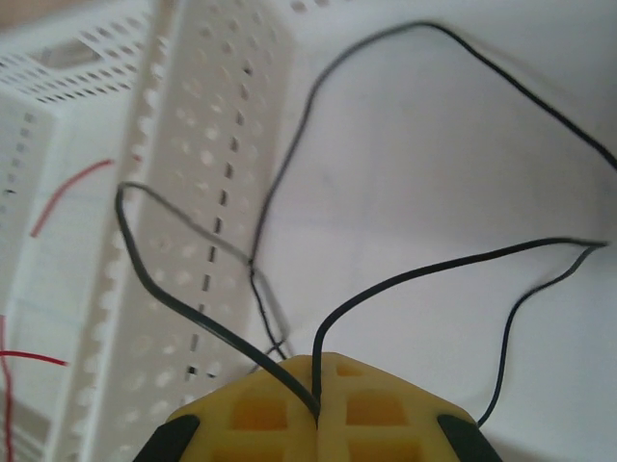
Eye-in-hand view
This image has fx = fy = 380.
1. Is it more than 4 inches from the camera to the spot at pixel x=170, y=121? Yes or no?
yes
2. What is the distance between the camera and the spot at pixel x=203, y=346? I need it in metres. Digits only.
0.193
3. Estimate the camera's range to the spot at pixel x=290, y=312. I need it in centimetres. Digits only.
20.5
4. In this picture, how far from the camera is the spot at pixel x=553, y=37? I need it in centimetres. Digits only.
16.7
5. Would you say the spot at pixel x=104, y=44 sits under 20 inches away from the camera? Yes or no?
yes
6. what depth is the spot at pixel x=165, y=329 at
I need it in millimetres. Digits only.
171
